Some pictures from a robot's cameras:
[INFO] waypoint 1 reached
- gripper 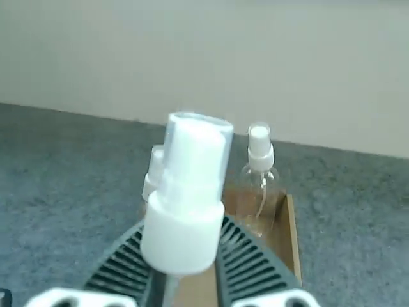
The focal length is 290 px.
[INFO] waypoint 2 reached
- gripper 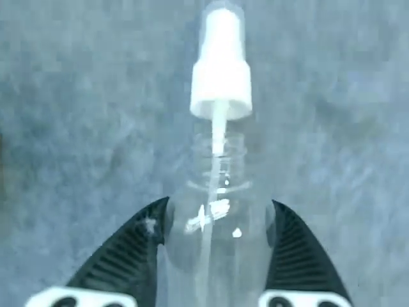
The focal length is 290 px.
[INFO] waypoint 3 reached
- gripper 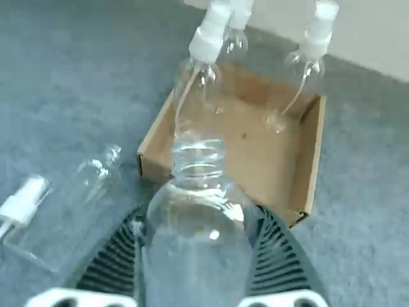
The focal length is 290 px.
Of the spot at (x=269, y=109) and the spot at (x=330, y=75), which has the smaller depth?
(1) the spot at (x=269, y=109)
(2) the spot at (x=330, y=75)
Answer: 1
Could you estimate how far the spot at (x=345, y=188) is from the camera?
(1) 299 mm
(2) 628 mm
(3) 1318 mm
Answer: 1
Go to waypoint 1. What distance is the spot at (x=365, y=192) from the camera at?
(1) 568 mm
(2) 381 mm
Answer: 2
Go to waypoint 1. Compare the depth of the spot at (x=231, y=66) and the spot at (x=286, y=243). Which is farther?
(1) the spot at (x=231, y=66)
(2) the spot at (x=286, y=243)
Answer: 1
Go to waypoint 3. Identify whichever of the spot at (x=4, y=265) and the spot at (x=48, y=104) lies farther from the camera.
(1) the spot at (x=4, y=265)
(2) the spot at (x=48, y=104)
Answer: 2
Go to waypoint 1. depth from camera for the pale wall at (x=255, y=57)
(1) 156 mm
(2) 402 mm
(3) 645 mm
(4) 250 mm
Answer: 2
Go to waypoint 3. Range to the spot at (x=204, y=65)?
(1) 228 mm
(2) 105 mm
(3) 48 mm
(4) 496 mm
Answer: 1
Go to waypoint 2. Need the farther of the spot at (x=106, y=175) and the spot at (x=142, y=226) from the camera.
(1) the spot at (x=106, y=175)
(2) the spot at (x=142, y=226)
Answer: 1
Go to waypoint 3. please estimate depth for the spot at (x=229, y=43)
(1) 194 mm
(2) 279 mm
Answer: 2
